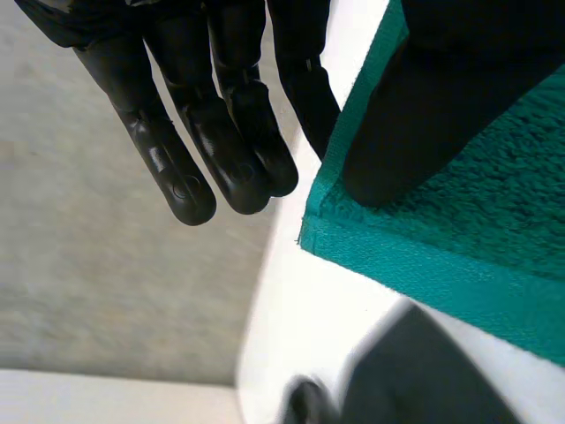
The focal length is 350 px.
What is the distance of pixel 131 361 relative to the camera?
22.73 inches

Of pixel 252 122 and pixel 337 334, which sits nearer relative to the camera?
pixel 252 122

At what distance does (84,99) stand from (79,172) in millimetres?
107

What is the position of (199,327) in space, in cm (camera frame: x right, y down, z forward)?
(-14.7, 19.5, 60.1)

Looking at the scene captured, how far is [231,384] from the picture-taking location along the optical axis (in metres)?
0.618

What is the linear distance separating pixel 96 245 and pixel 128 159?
5.59 inches

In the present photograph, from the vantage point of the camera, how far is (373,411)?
213 mm

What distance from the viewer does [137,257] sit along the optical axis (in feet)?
1.820

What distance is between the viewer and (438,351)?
0.190 m

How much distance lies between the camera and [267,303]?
534 millimetres

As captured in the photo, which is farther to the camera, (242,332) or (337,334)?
(242,332)

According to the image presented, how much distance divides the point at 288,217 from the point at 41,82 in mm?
399

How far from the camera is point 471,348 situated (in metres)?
0.182

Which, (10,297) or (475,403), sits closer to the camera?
(475,403)

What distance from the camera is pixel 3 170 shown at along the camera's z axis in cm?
48.6

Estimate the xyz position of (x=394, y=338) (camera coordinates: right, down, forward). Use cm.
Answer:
(6.9, 7.7, 21.4)

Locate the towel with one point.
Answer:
(459, 248)

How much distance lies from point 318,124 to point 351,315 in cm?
19.6
